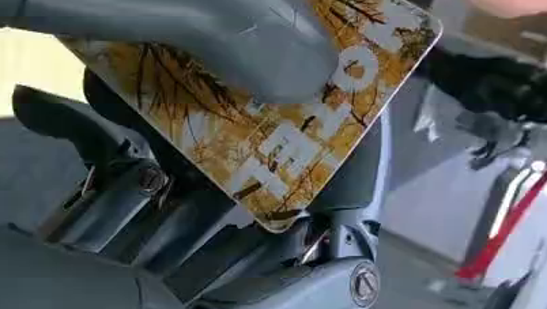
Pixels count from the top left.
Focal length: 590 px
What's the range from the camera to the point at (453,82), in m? Approx. 1.997 metres
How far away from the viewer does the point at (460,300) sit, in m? Approx. 1.313 metres
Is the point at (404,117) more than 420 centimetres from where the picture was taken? Nope
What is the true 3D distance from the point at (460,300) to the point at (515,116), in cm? Approx. 77.8 centimetres
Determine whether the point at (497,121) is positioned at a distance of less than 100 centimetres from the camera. Nope
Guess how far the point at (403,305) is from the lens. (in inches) Approx. 52.3 inches
